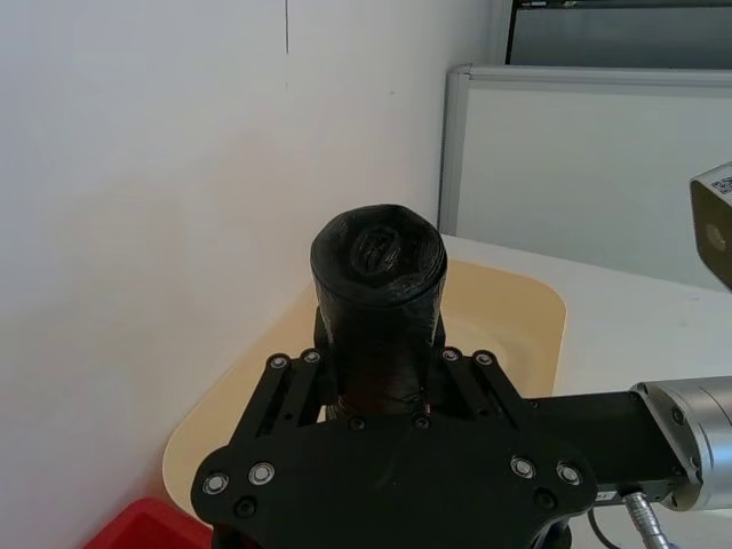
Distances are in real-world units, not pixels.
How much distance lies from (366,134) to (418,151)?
0.18 metres

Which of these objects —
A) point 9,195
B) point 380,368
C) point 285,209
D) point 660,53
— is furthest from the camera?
point 660,53

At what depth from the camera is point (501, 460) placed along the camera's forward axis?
0.10 meters

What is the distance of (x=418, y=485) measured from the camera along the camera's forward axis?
96 mm

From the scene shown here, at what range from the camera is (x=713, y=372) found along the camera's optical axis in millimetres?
467

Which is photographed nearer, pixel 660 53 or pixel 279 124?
pixel 279 124

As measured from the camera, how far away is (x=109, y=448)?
0.947 ft

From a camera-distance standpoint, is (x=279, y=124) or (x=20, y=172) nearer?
(x=20, y=172)

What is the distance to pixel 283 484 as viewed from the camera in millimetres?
97

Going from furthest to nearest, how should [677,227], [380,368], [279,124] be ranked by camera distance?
[677,227] → [279,124] → [380,368]

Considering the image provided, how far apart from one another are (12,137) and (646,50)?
1.07 m

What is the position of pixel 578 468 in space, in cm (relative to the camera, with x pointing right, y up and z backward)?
(4.8, -4.3, -10.1)

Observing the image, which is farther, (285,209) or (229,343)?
(285,209)

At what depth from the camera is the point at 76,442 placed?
0.872 ft

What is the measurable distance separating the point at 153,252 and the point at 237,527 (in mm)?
239

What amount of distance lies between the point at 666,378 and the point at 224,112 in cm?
48.7

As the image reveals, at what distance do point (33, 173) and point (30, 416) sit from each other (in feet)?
0.42

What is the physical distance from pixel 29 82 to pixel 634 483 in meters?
0.30

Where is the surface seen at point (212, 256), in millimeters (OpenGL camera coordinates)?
(-116, 17, -337)

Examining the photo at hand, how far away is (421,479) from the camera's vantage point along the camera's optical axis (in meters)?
0.10

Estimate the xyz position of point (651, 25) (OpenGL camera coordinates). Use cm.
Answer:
(55.6, 49.7, -87.3)

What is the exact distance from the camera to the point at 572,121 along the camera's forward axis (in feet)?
2.33

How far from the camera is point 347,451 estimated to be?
0.10 m
